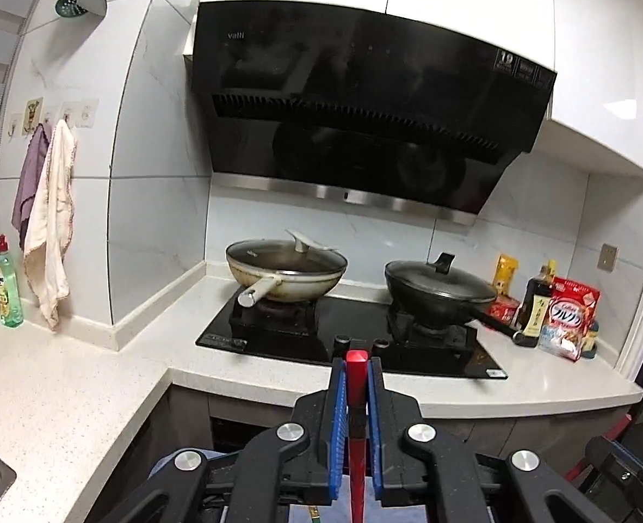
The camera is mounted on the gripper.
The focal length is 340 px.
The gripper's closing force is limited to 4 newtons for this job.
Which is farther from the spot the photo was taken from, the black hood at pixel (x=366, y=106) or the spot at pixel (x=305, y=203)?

The spot at pixel (x=305, y=203).

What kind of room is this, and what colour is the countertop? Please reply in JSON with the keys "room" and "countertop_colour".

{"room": "kitchen", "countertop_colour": "white"}

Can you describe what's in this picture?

A robot or hand-held gripper faces a kitchen counter where two lidded pans sit on a black stove beneath a black range hood, with bottles and packets to the right and cloths hanging on the left.

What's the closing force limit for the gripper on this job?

The gripper's closing force is limited to 4 newtons.

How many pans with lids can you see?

Two pans

